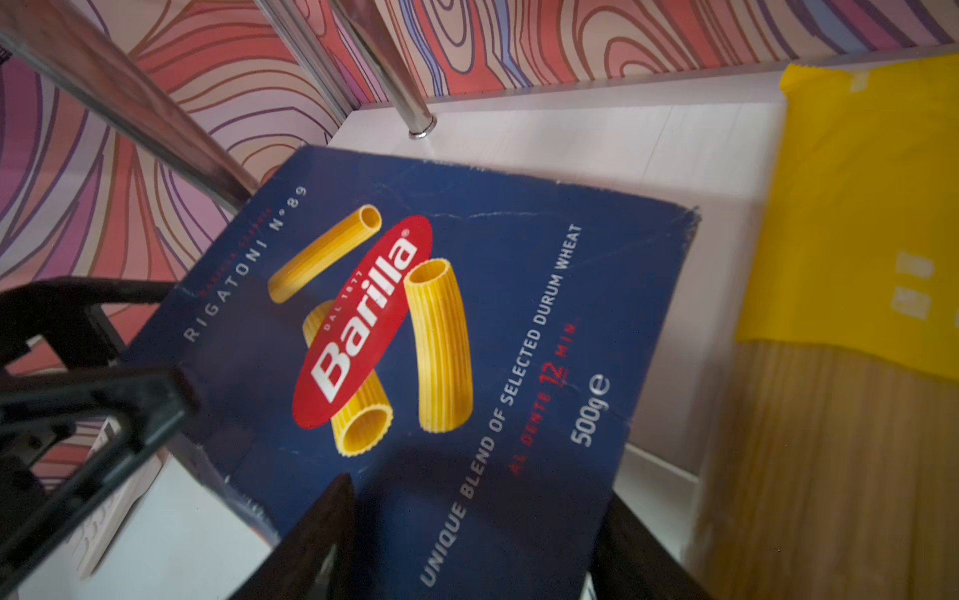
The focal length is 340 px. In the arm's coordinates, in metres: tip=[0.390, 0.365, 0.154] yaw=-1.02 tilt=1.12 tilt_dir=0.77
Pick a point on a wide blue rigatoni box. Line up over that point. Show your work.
Wide blue rigatoni box: pixel (411, 326)
Spot straight below the gripper: (456, 490)
Offset right in the image ≈ -0.013 m
Offset up in the image ≈ 0.048 m
Image right, in the arm's axes = (cos(yaw), sin(yaw)) = (cos(-1.02), sin(-1.02)) = (0.523, -0.852)
Image up, in the arm's axes = (-sin(yaw), cos(yaw)) = (0.852, 0.523)
Move = offset right × image right + offset up × image up = -0.013 × (0.523, -0.852) + 0.048 × (0.852, 0.523) = (0.034, 0.036) m
Goal = tip + move = (0.390, 0.365) + (0.034, 0.036) = (0.424, 0.401) m
Length of the move = √(0.034² + 0.036²) = 0.050 m
Already lined up (within 0.02 m)? 0.050 ≥ 0.02, so no
